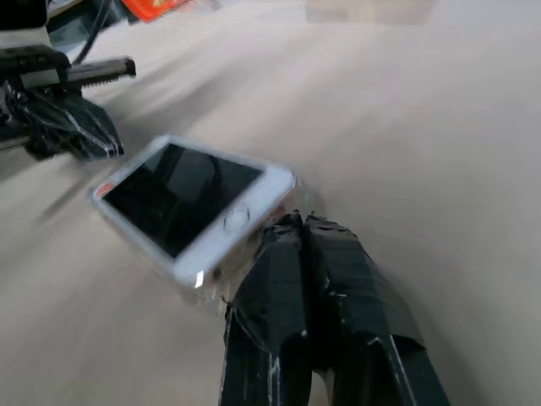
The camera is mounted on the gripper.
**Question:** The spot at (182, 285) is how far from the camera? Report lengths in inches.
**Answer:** 4.2 inches.

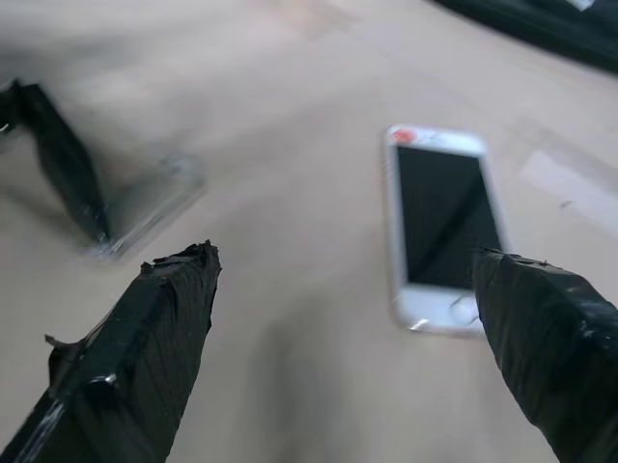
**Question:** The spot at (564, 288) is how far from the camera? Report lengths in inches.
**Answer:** 2.7 inches.

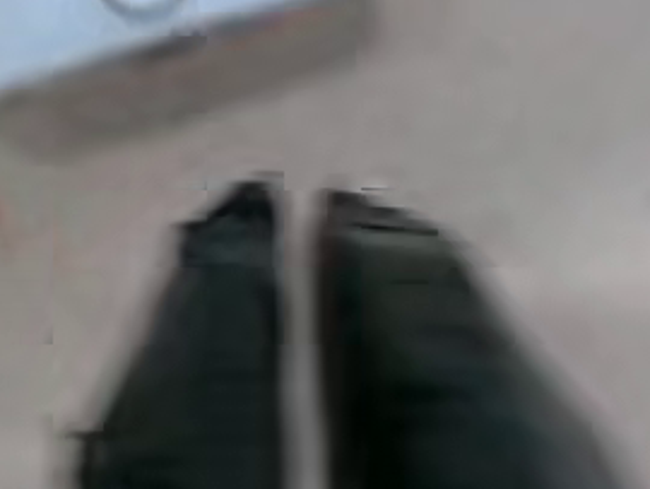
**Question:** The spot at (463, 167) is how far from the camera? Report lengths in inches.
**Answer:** 5.0 inches.

